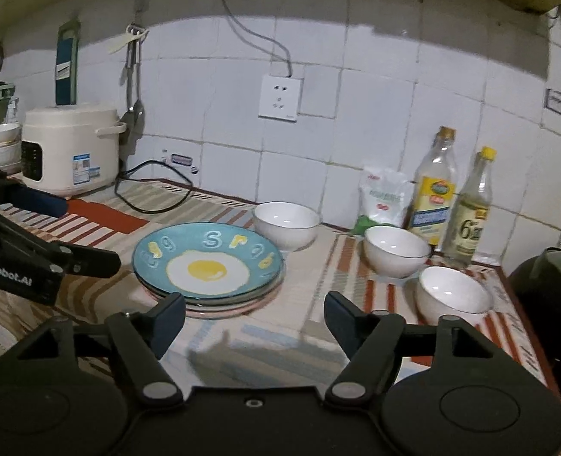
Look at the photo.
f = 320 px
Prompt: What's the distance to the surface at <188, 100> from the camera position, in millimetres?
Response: 709 mm

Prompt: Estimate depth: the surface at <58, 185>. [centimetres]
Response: 58.6 cm

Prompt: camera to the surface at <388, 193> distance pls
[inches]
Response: 24.9 in

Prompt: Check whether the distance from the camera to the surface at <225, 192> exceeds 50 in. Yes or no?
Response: no

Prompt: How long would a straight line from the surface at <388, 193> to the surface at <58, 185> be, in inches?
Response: 28.3 in

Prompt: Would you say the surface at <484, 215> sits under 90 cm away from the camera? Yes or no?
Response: yes

